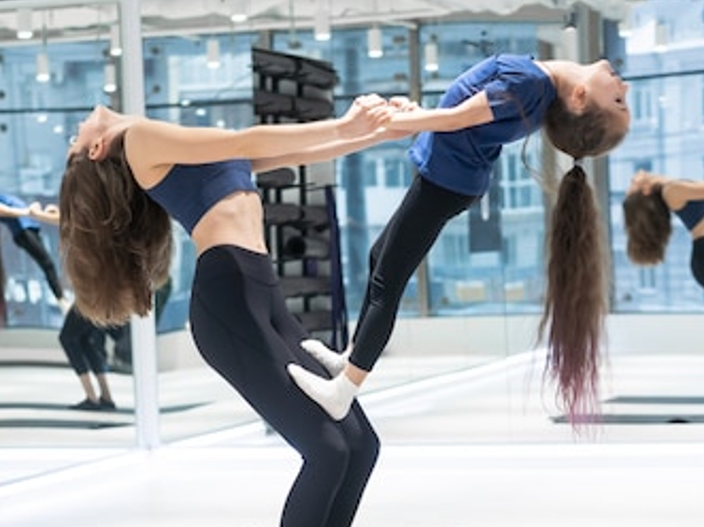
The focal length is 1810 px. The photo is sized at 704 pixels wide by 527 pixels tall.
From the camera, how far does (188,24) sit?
362 inches

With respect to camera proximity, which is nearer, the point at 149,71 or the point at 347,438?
the point at 347,438

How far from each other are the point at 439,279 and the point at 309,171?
2.81 feet

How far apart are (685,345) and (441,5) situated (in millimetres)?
2059

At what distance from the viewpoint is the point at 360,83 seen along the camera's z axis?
9.26 m

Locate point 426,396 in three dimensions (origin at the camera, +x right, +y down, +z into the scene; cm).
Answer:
(38, 67, 916)

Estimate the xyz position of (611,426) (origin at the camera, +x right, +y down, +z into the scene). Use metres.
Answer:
(1.26, 0.79, 8.78)

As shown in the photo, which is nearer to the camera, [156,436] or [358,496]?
[358,496]

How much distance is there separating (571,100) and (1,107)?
381cm

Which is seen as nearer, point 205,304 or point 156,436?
point 205,304

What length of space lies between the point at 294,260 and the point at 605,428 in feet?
5.81

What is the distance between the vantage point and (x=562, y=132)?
193 inches

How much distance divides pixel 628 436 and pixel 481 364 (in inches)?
33.0

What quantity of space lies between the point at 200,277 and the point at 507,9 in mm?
4502

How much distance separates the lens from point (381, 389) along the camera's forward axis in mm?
9248

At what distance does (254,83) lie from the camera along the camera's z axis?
358 inches

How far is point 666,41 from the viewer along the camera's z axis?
8690 mm

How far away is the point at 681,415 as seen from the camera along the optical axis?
8750 millimetres

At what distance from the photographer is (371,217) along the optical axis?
30.6ft

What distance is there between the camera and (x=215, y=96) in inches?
359

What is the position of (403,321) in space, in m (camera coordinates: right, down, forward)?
(0.26, 0.30, 9.23)
